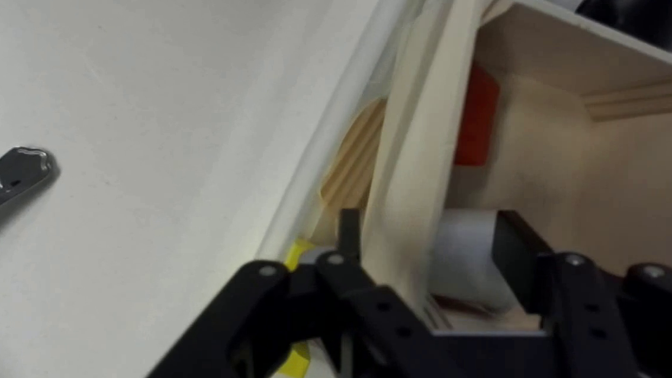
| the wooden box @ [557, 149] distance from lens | 25.1 cm |
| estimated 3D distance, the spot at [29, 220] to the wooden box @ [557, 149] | 28.6 cm |
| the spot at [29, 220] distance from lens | 22.1 cm |
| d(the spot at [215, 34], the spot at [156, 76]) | 3.8 cm |
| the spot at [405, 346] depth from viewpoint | 8.2 cm |
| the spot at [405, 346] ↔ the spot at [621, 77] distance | 20.7 cm |
